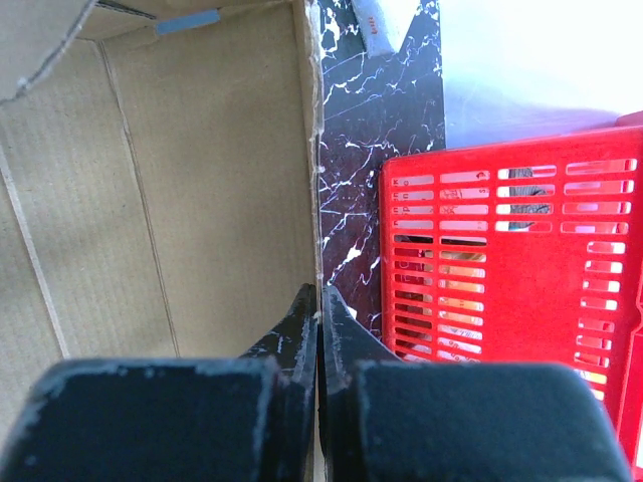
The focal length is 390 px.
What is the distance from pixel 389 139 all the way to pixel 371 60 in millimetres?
85

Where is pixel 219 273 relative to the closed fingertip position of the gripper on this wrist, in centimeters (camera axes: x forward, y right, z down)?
(2.8, -4.6, -0.7)

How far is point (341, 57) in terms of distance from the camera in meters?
0.324

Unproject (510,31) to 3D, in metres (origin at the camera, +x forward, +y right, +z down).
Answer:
(0.516, 0.246, -0.284)

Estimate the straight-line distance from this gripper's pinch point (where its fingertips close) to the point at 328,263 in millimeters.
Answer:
186

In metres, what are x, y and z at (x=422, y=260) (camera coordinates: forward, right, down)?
(0.389, 0.096, 0.015)

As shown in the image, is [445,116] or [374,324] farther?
[445,116]

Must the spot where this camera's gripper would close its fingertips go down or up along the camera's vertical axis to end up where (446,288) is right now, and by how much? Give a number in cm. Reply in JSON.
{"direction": "down", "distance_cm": 2.3}

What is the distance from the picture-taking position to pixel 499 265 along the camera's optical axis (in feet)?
1.141

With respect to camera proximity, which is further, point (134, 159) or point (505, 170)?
point (505, 170)

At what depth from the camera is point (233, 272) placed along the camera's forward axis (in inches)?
6.90

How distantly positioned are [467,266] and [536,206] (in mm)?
79

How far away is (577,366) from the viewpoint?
32.6cm

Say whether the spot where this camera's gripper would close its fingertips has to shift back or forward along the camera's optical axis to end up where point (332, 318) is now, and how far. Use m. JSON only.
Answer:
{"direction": "back", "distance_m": 0.043}

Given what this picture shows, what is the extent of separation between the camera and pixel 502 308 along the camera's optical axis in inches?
13.96

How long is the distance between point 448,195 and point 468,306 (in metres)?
0.109

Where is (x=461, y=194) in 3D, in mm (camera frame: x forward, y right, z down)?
(353, 122, -46)

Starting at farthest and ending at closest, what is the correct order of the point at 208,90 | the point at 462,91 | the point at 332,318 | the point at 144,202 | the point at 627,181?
1. the point at 462,91
2. the point at 627,181
3. the point at 144,202
4. the point at 208,90
5. the point at 332,318

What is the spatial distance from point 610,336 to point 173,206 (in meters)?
0.332

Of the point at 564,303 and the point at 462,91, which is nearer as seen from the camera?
the point at 564,303

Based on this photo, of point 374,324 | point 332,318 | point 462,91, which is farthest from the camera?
point 462,91

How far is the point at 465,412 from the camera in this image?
3.1 centimetres

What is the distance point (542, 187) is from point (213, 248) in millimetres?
268

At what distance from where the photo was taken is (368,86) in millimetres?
371

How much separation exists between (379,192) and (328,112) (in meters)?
0.121

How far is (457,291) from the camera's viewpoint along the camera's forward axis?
37.7cm

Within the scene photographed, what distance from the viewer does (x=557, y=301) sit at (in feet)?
1.068
